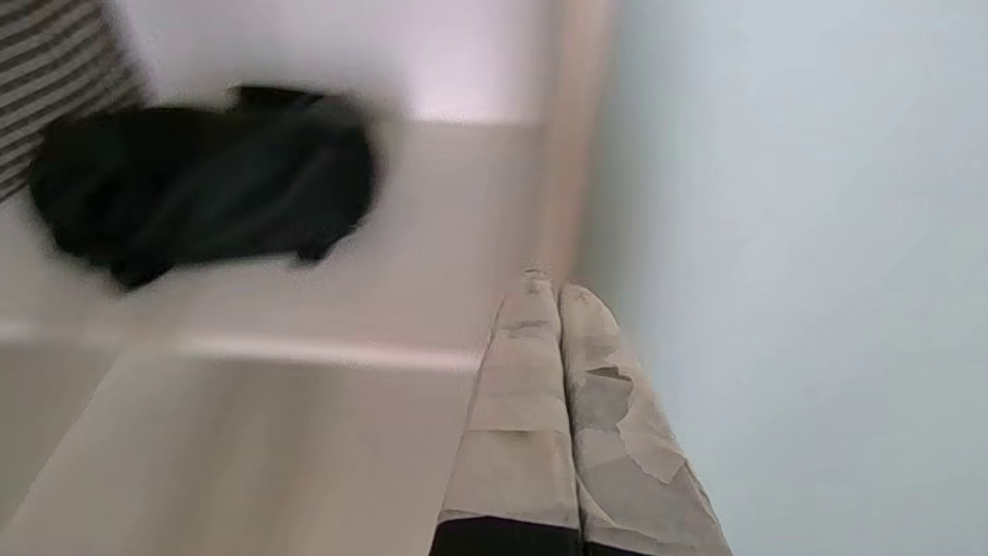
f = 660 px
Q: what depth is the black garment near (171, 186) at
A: ~63.5 cm
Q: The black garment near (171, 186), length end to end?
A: ~33.6 cm
